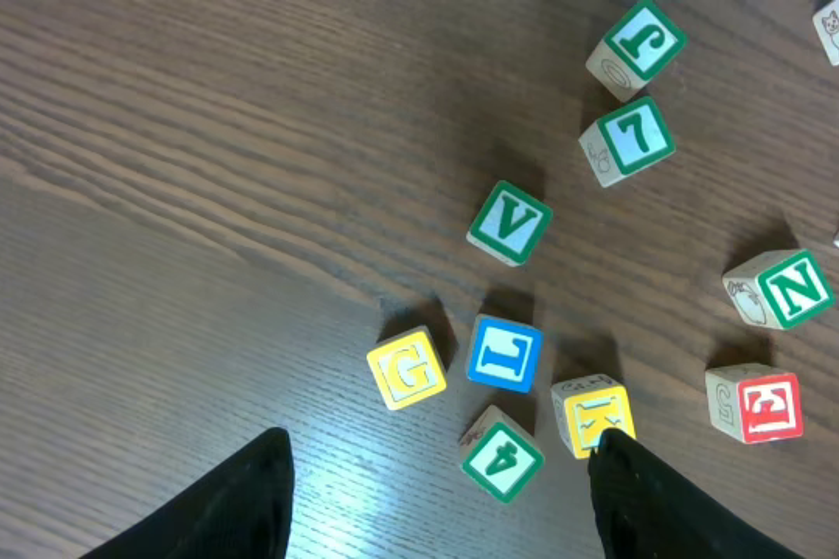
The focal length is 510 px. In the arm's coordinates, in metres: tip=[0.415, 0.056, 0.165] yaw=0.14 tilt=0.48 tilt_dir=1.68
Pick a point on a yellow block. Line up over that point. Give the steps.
Yellow block: at (406, 365)
Going straight down, the gripper lands at: (431, 360)
Gap right in the image ≈ -0.011 m
Gap up in the image ≈ -0.002 m
Image right, in the arm's axes = (cos(yaw), sin(yaw)) = (cos(0.14), sin(0.14)) = (0.990, 0.140)
Image up, in the arm's axes = (-sin(yaw), cos(yaw)) = (-0.140, 0.990)
Move = gap right * image right + gap up * image up = -0.011 * (0.990, 0.140) + (-0.002) * (-0.140, 0.990) = (-0.011, -0.004) m
New position = tip + move = (0.415, 0.056) + (-0.011, -0.004) = (0.404, 0.052) m
Distance to move = sqrt((-0.011)^2 + (-0.004)^2) = 0.012 m
Lined up already (within 0.02 m)? 0.012 < 0.02, so yes
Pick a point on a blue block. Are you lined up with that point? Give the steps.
Blue block: at (505, 348)
Going straight down, the gripper lands at: (431, 360)
Gap right in the image ≈ 0.034 m
Gap up in the image ≈ 0.006 m
Image right, in the arm's axes = (cos(yaw), sin(yaw)) = (cos(0.14), sin(0.14)) = (0.990, 0.140)
Image up, in the arm's axes = (-sin(yaw), cos(yaw)) = (-0.140, 0.990)
Move = gap right * image right + gap up * image up = 0.034 * (0.990, 0.140) + 0.006 * (-0.140, 0.990) = (0.033, 0.011) m
New position = tip + move = (0.415, 0.056) + (0.033, 0.011) = (0.448, 0.067) m
Distance to move = sqrt(0.033^2 + 0.011^2) = 0.035 m
Lined up (within 0.02 m)? 0.035 >= 0.02, so no
